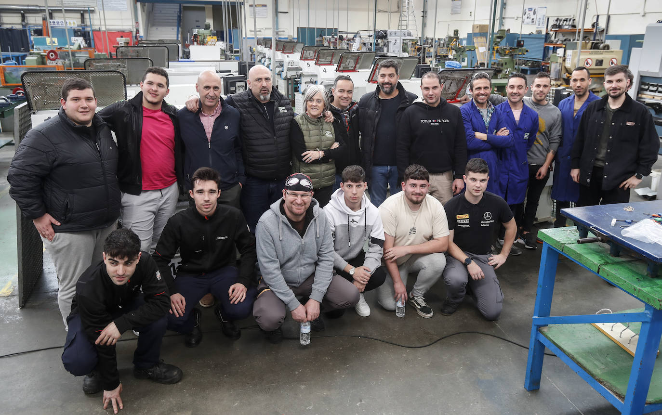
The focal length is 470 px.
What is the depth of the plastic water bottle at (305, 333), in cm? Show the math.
Edges: (305, 321), (304, 346)
Physical span: about 14.6 cm
Apparent span = sqrt((305 - 304)^2 + (346 - 321)^2) = 25 px
Distance from the camera = focal length * physical span / apparent span = 470 * 14.6 / 25 = 274.5 cm
